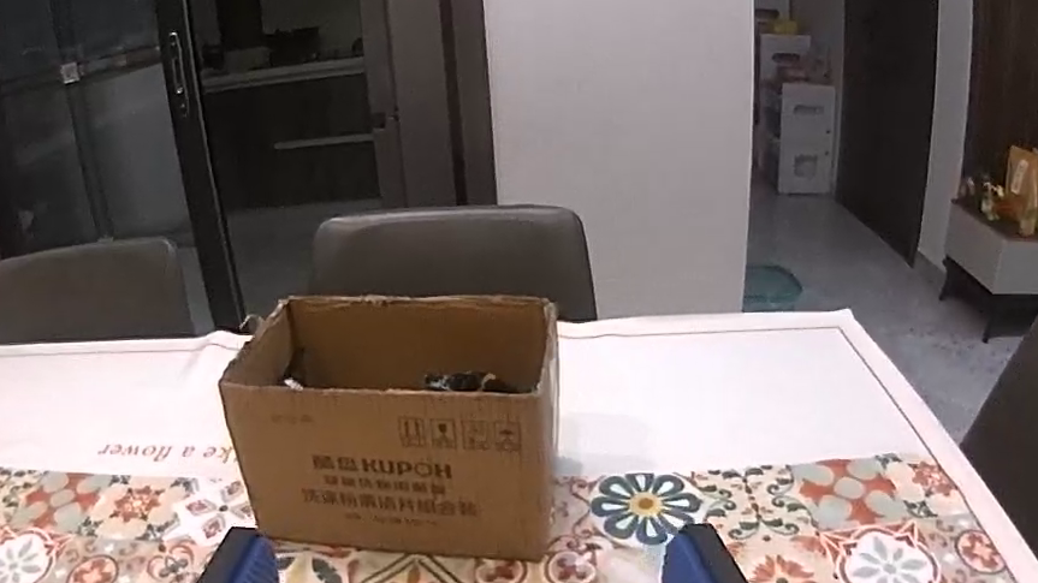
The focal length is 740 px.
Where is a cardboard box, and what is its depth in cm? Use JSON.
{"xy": [360, 456], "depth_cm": 51.4}
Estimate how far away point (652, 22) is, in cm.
145.9
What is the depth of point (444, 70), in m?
1.677
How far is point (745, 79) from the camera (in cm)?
149.9
